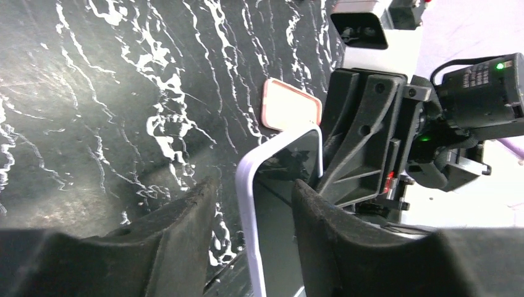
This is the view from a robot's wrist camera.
[INFO] fingertips → the phone at pixel 284,161: 2.7 cm.
